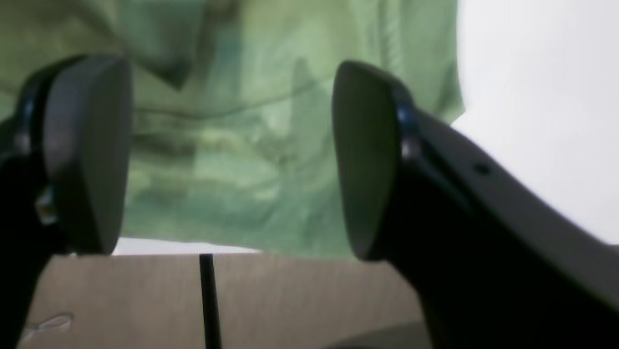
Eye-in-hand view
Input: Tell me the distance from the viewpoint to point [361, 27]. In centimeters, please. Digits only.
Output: 16.8
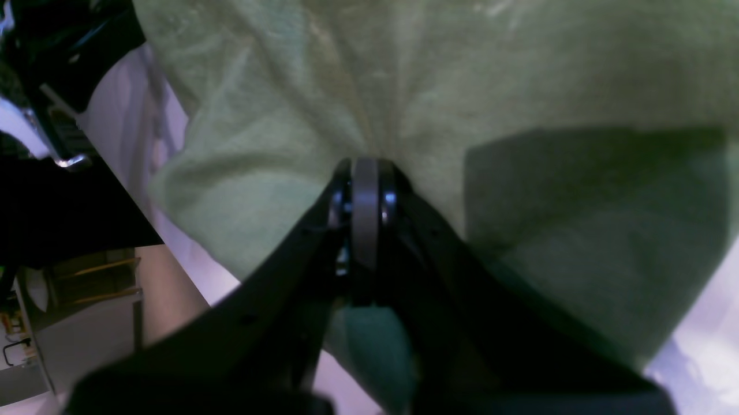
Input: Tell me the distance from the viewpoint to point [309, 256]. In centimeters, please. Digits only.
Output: 7.4
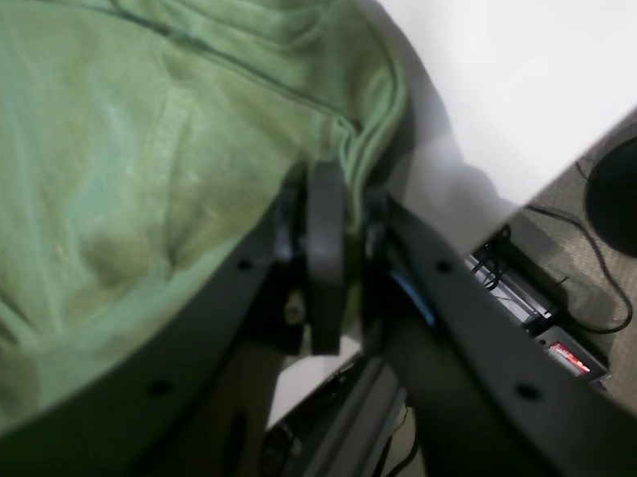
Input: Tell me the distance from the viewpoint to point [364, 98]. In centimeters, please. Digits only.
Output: 10.1
